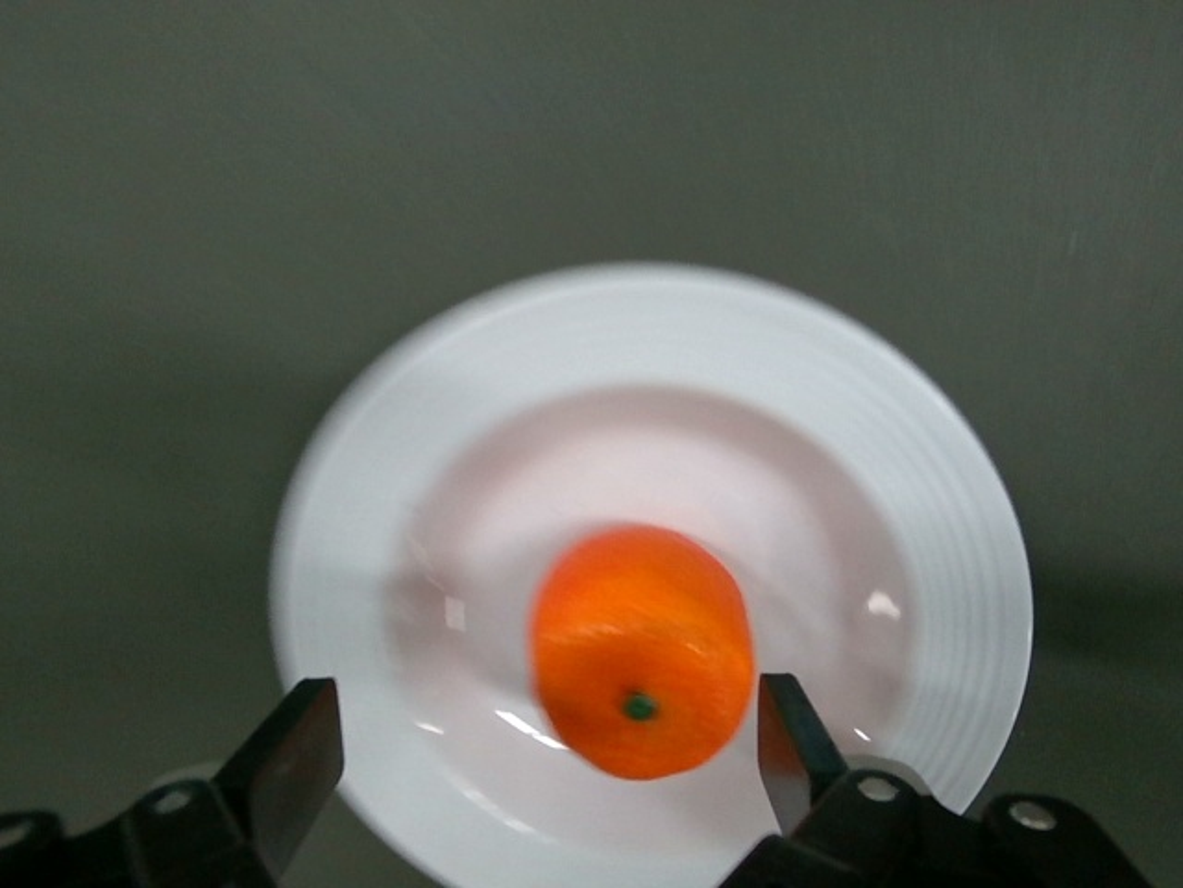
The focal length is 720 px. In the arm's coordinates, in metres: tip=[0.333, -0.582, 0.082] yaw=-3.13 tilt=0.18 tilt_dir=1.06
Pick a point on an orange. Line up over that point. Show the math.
Orange: pixel (642, 648)
Where the gripper would land: (563, 677)
Offset right in the picture: about 0.020 m
Offset up in the picture: about 0.010 m
Picture right, in the arm's axes = (cos(yaw), sin(yaw)) = (cos(-3.13), sin(-3.13)) = (-1.000, -0.012)
Picture up, in the arm's axes = (-sin(yaw), cos(yaw)) = (0.012, -1.000)
Move = offset right * picture right + offset up * picture up = 0.020 * (-1.000, -0.012) + 0.010 * (0.012, -1.000) = (-0.020, -0.010) m
Target = tip + move = (0.333, -0.582) + (-0.020, -0.010) = (0.313, -0.592) m
Distance to move = sqrt((-0.020)^2 + (-0.010)^2) = 0.022 m
Lined up already (within 0.02 m)? 0.022 >= 0.02, so no
